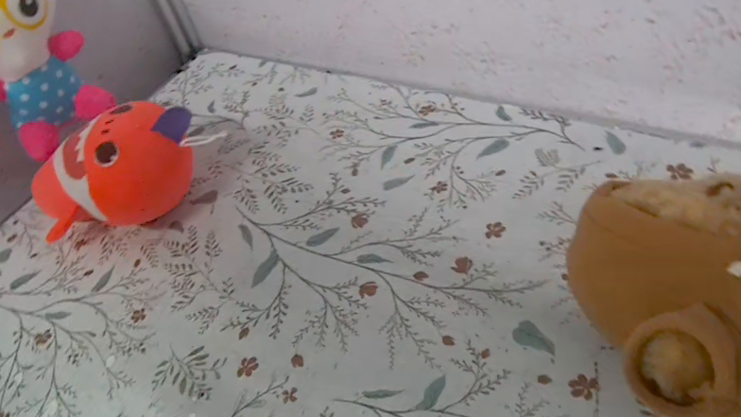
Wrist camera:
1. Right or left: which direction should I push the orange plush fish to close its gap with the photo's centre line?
Right.
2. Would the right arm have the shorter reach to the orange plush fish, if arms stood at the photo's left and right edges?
No.
